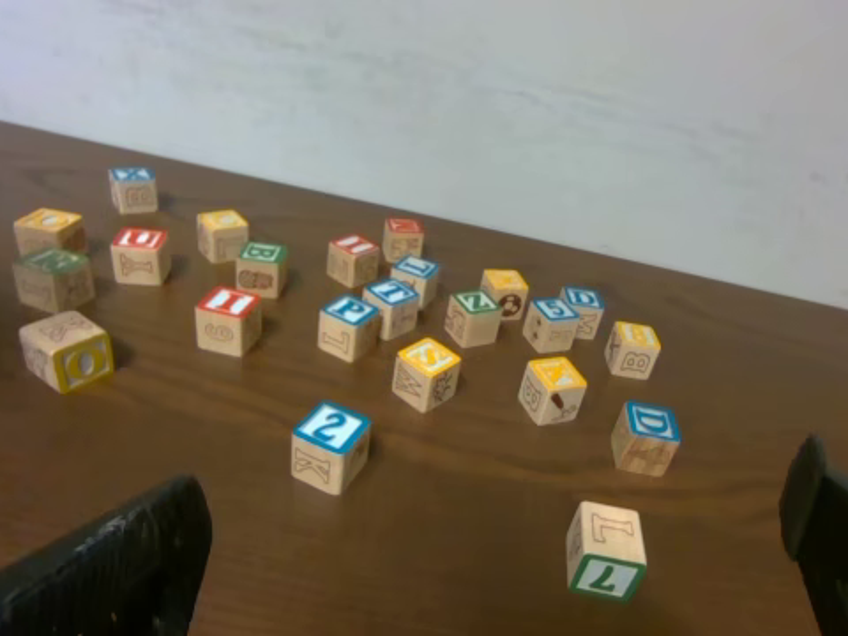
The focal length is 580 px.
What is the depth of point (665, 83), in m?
0.532
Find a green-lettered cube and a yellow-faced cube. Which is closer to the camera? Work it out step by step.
Green-lettered cube: at (606, 559), depth ≈ 26.1 cm
Yellow-faced cube: at (426, 371), depth ≈ 34.4 cm
Compare the depths: 26.1 < 34.4
Closer to the camera: green-lettered cube
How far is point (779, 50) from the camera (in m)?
0.514
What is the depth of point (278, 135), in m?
0.580
